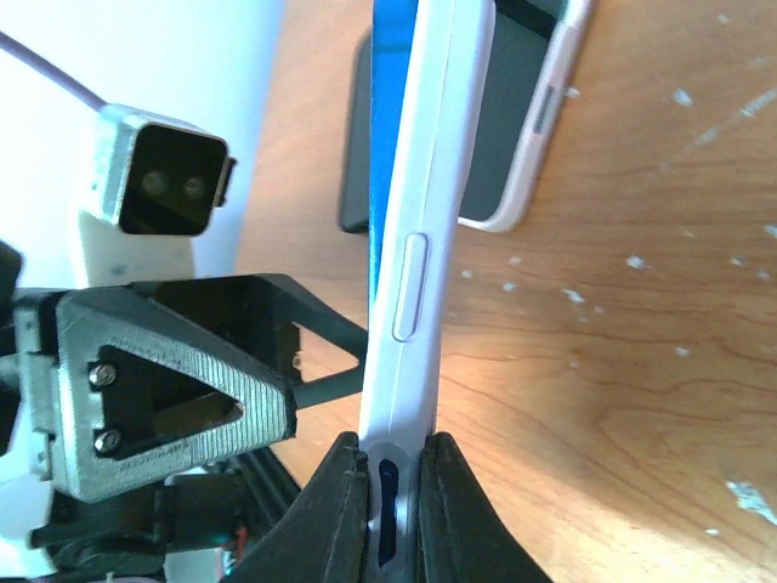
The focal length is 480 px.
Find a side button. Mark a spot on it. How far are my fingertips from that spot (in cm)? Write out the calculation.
Where the fingertips would meet: pixel (395, 451), depth: about 9.6 cm
Side button: pixel (417, 243), depth: about 7.8 cm
Forward = object depth - fingertip depth = 7.8 - 9.6 = -1.8 cm
Right of the fingertips: about 0.3 cm
Down from the fingertips: about -4.0 cm
Distance = sqrt(forward^2 + right^2 + down^2) = sqrt((-1.8)^2 + 0.3^2 + (-4.0)^2) = 4.4 cm
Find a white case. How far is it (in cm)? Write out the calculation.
Position in the image: (454, 29)
Opposite edges: (379, 282), (444, 292)
Size in the image = sqrt((444 - 379)^2 + (292 - 282)^2) = 66 px
Real size: about 1.1 cm
Distance from the camera = focal length * real size / size in the image = 480 * 1.1 / 66 = 8.0 cm
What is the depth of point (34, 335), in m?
0.15
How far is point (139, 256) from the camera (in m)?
0.19
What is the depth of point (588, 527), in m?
0.16
